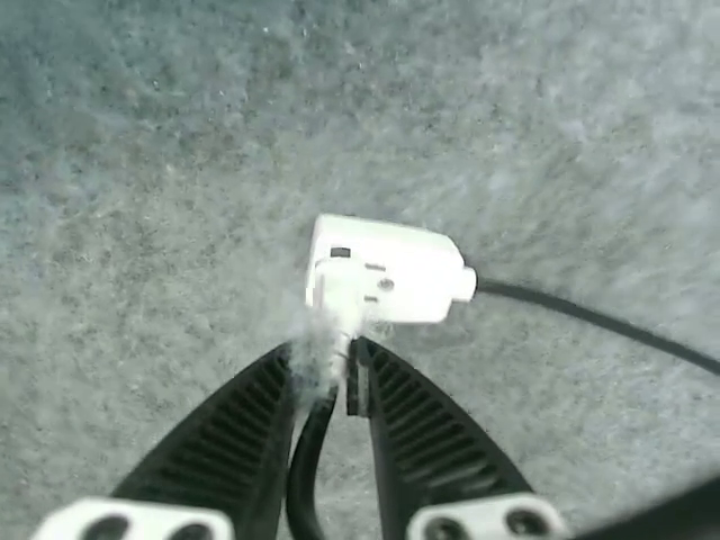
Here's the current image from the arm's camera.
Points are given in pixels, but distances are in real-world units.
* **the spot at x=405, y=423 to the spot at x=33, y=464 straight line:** 215 mm.
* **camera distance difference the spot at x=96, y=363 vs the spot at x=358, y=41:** 55 mm.
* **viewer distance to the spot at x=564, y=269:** 179 mm.
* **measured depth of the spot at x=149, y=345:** 200 mm.
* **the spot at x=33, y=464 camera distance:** 231 mm.
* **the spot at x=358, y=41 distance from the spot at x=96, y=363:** 159 mm.
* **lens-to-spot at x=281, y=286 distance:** 186 mm.
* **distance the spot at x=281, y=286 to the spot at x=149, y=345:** 61 mm.
